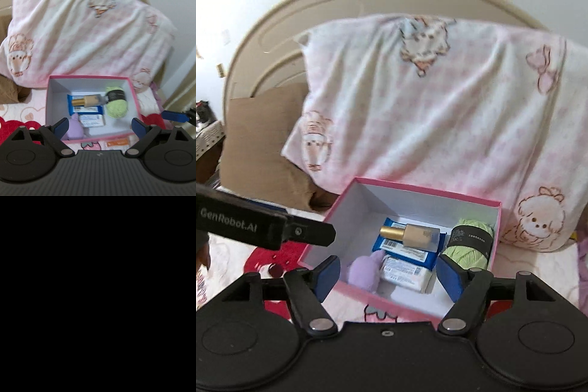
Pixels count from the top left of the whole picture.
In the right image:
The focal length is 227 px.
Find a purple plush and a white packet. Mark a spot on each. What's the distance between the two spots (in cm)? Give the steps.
Purple plush: pixel (364, 269), depth ≈ 37.3 cm
White packet: pixel (405, 272), depth ≈ 37.7 cm
Offset in the image plane ≈ 7.0 cm
Depth offset = 37.7 - 37.3 = 0.4 cm
Distance = √(offset in the image plane² + depth offset²) = √(7.0² + 0.4²) = 7.0 cm
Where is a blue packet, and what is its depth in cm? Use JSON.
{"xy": [405, 251], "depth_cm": 40.5}
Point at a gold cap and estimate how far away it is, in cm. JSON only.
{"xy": [392, 232], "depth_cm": 41.1}
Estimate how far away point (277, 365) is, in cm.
3.9
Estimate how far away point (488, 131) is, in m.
0.301
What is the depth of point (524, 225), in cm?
33.4
